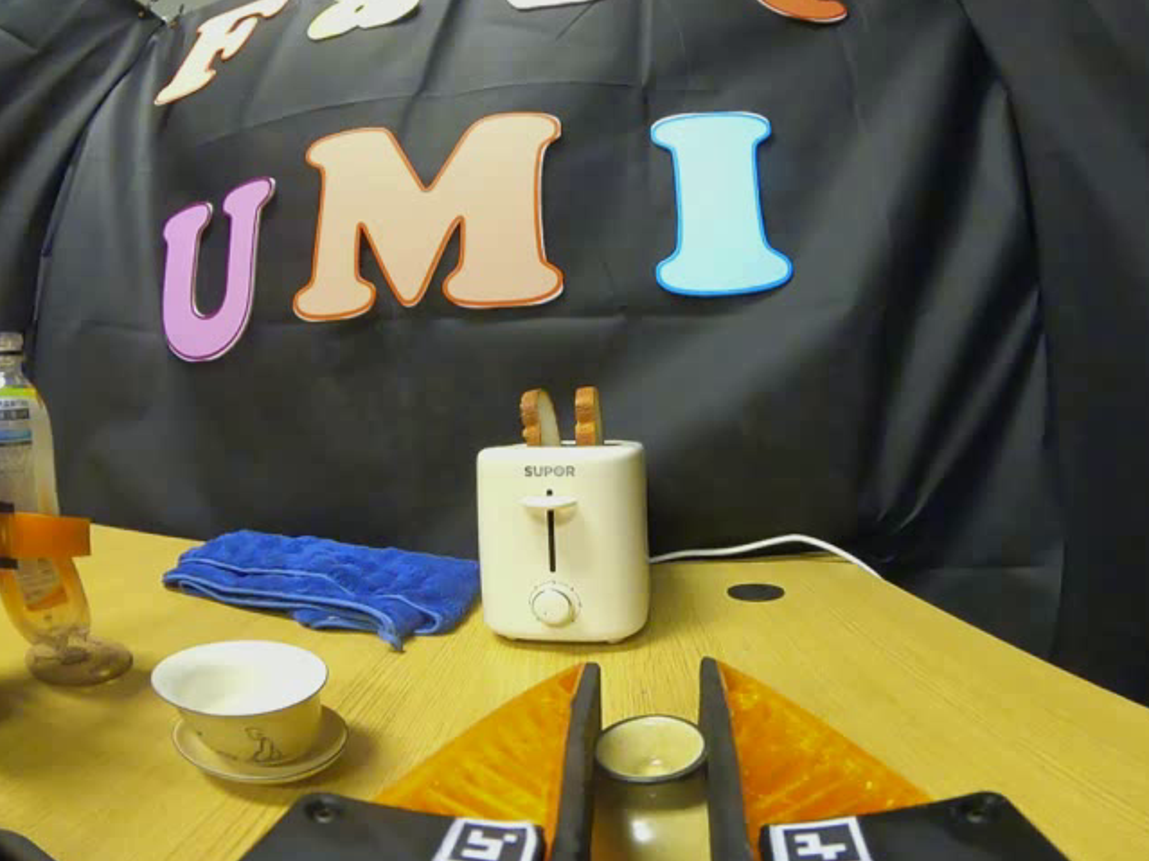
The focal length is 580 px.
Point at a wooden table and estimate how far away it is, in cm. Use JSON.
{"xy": [944, 732], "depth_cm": 25.2}
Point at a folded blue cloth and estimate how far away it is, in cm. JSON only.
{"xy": [324, 581], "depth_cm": 46.7}
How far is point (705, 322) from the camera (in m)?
0.754
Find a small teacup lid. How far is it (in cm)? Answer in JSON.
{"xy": [653, 754], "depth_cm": 10.7}
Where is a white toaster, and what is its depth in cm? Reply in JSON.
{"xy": [561, 543], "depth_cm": 42.7}
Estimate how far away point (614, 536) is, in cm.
43.3
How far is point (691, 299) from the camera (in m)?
0.754
